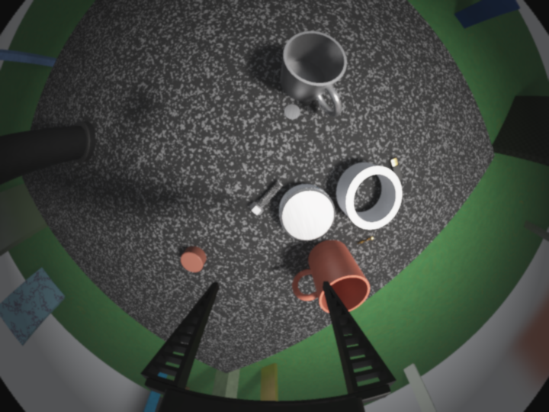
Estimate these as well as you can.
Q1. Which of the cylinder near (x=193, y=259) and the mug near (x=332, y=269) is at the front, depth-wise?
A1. mug

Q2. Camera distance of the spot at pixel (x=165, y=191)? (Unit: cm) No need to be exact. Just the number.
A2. 32

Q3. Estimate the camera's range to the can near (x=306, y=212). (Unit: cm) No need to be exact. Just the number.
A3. 29

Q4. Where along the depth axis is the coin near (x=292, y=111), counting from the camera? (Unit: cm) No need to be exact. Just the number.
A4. 28

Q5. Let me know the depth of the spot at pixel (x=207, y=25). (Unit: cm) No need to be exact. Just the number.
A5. 23

